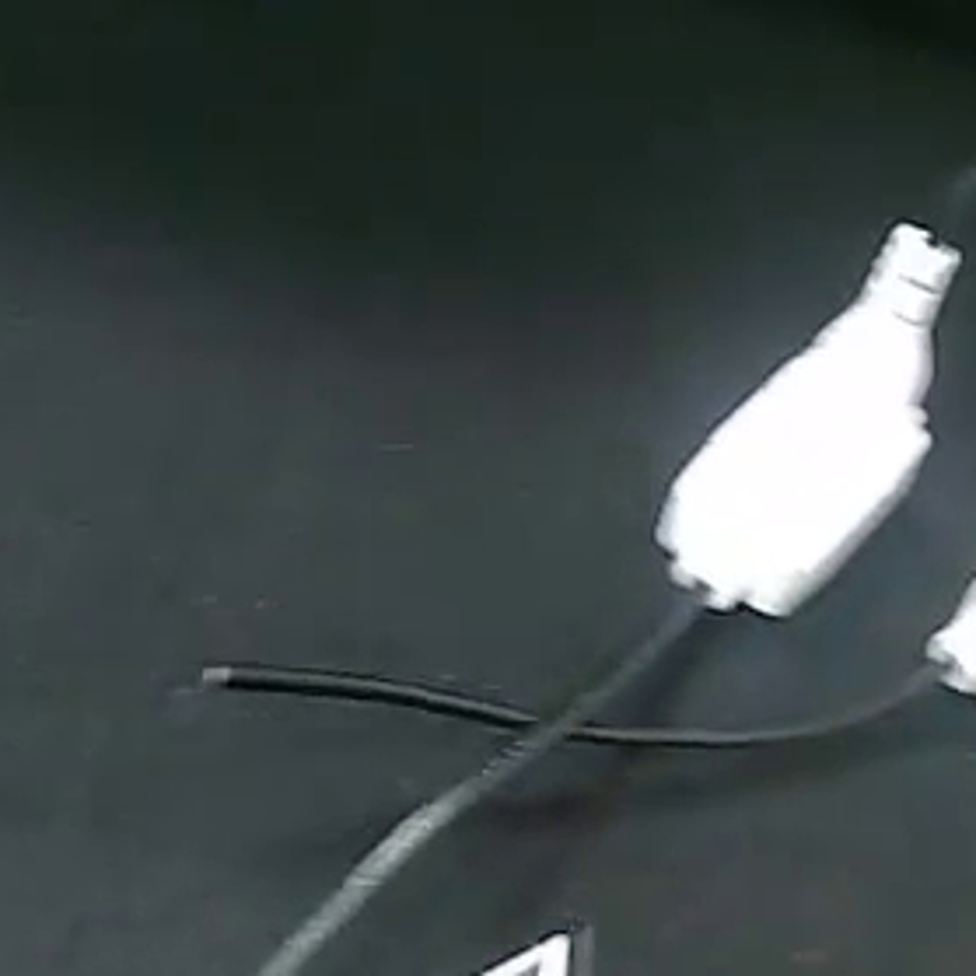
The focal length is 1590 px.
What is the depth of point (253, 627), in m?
0.271
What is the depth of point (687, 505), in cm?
29.1
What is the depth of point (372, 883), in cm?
24.8
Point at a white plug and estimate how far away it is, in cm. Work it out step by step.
Pixel: (820, 456)
Edge pixels: (697, 588), (933, 325)
Size in the image = √((933 - 697)² + (588 - 325)²) = 353 px
Real size ≈ 6.7 cm
Distance = focal length × real size / size in the image = 1590 × 6.7 / 353 = 30.2 cm
